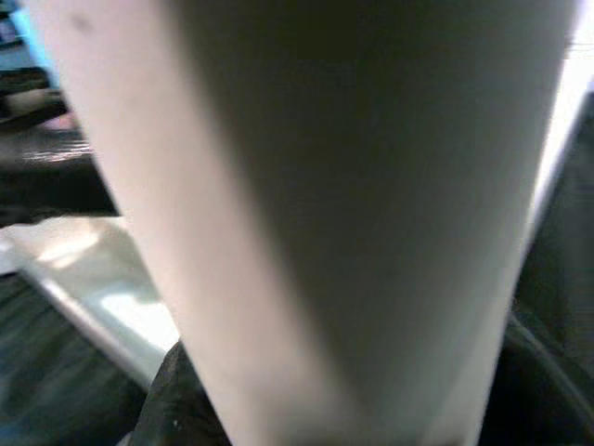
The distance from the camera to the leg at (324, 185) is 4 centimetres.
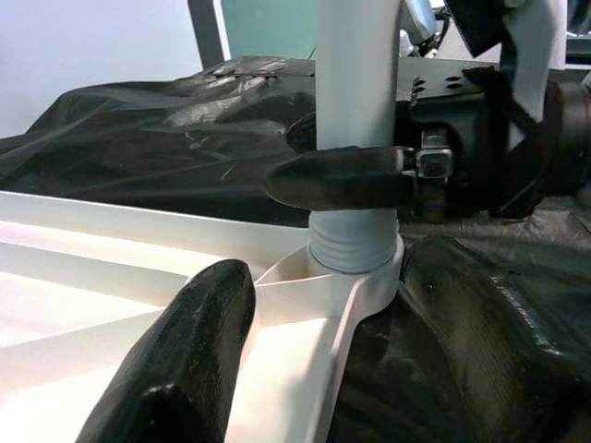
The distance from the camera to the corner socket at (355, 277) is 19 centimetres.
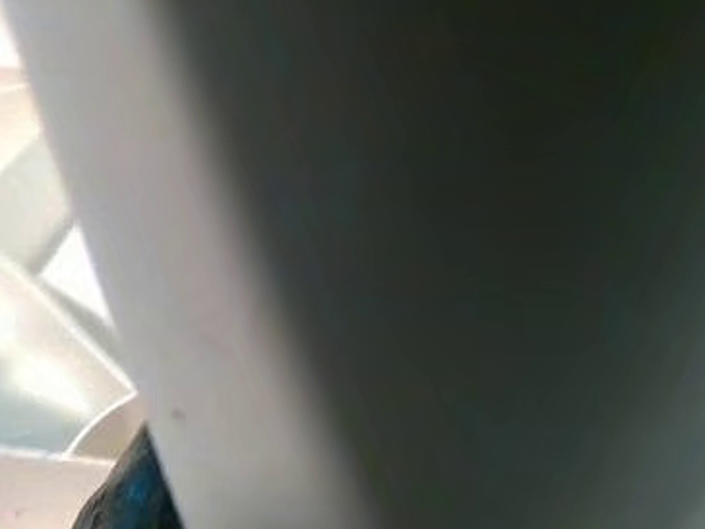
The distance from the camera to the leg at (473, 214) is 4 centimetres.
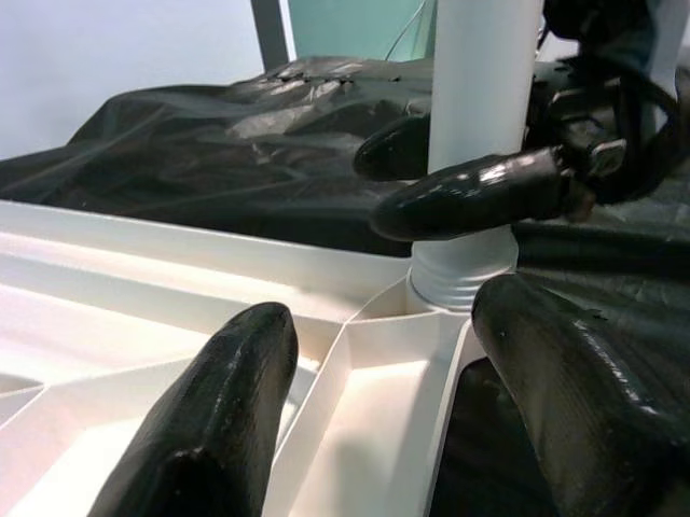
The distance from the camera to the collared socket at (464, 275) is 19 centimetres.
